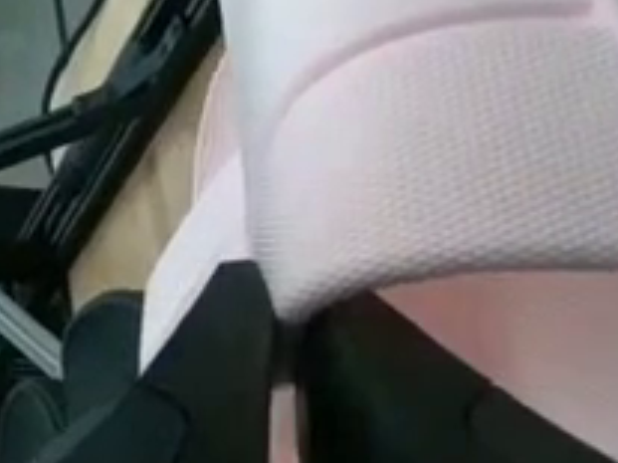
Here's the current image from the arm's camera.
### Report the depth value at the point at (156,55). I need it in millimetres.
679 millimetres

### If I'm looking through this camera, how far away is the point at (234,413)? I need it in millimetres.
70 millimetres

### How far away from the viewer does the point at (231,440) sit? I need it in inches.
2.6 inches

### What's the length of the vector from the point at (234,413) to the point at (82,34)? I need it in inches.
32.4 inches

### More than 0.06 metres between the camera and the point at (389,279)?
yes

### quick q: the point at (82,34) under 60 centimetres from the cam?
no

